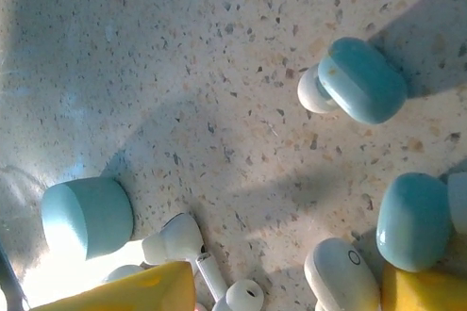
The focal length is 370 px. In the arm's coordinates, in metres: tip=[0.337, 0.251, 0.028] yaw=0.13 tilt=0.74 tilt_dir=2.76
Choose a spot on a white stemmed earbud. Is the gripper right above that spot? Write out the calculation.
White stemmed earbud: at (225, 303)
Going straight down, the gripper lands at: (299, 272)
Error right in the picture ≈ -0.033 m
Error up in the picture ≈ -0.022 m
Picture right, in the arm's axes = (cos(yaw), sin(yaw)) = (cos(0.13), sin(0.13)) = (0.992, 0.130)
Picture up, in the arm's axes = (-sin(yaw), cos(yaw)) = (-0.130, 0.992)
Move = error right × picture right + error up × picture up = -0.033 × (0.992, 0.130) + (-0.022) × (-0.130, 0.992) = (-0.030, -0.026) m
Goal = tip + move = (0.337, 0.251) + (-0.030, -0.026) = (0.307, 0.225) m
Length of the move = √((-0.030)² + (-0.026)²) = 0.040 m
Lined up (within 0.02 m)? 0.040 ≥ 0.02, so no
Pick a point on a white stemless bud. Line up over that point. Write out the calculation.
White stemless bud: at (341, 286)
Going straight down, the gripper lands at: (299, 272)
Error right in the picture ≈ 0.012 m
Error up in the picture ≈ 0.000 m
Picture right, in the arm's axes = (cos(yaw), sin(yaw)) = (cos(0.13), sin(0.13)) = (0.992, 0.130)
Picture up, in the arm's axes = (-sin(yaw), cos(yaw)) = (-0.130, 0.992)
Move = error right × picture right + error up × picture up = 0.012 × (0.992, 0.130) + 0.000 × (-0.130, 0.992) = (0.012, 0.002) m
Goal = tip + move = (0.337, 0.251) + (0.012, 0.002) = (0.349, 0.253) m
Length of the move = √(0.012² + 0.002²) = 0.012 m
Lined up before the move (within 0.02 m)? 0.012 < 0.02, so yes
